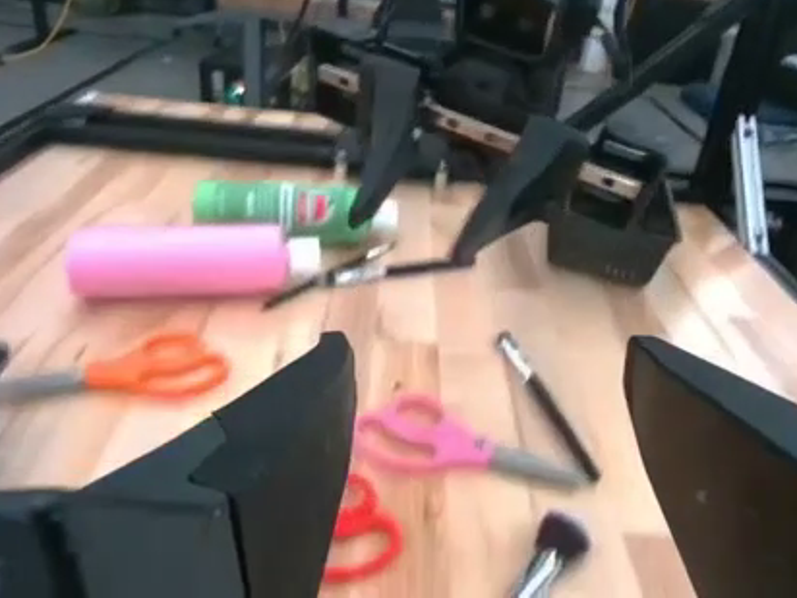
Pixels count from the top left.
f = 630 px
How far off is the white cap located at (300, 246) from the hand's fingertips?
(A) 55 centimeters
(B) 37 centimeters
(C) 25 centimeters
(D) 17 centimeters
B

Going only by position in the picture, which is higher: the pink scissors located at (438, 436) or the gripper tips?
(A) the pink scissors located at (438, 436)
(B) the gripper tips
B

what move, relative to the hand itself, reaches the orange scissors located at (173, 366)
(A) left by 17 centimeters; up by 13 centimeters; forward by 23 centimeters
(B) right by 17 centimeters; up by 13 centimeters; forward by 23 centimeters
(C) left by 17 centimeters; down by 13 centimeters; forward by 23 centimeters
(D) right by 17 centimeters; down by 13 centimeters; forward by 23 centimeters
C

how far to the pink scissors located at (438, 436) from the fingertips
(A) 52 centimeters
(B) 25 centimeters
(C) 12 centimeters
B

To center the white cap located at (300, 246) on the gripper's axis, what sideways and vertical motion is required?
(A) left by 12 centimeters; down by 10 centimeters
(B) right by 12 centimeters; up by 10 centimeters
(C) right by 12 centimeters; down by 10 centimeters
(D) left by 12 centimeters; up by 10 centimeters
A

